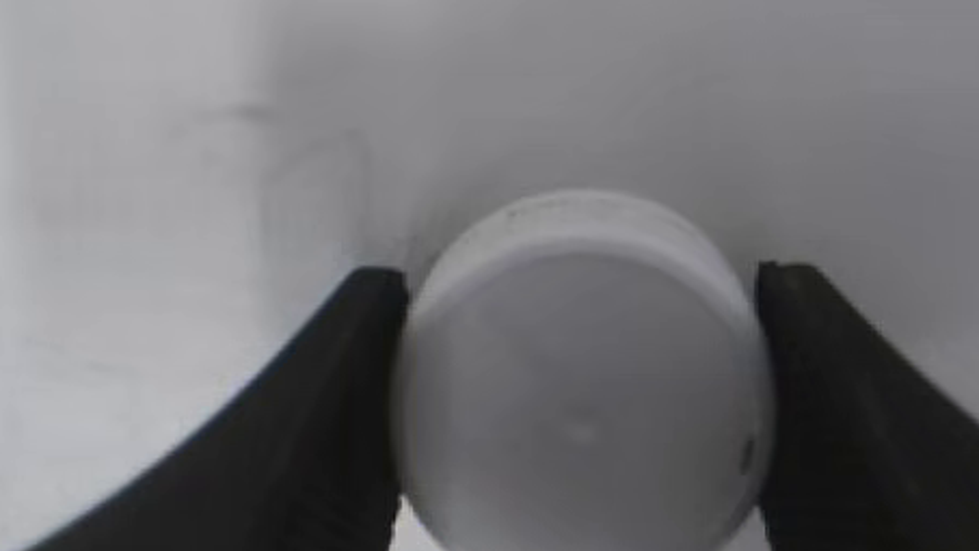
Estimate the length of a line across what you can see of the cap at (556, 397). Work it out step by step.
Physical span: about 3.7 cm
Opposite edges: (394, 397), (772, 397)
Span in pixels = 772 - 394 = 378 px
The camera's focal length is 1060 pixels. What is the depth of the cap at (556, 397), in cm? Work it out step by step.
Depth = focal length * physical span / span in pixels = 1060 * 3.7 / 378 = 10.4 cm
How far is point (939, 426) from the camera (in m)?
0.085
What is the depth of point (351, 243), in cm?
12.4
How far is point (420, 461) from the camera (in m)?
0.104
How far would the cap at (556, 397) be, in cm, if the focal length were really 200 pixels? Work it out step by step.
Depth = focal length * physical span / span in pixels = 200 * 3.7 / 378 = 2.0 cm
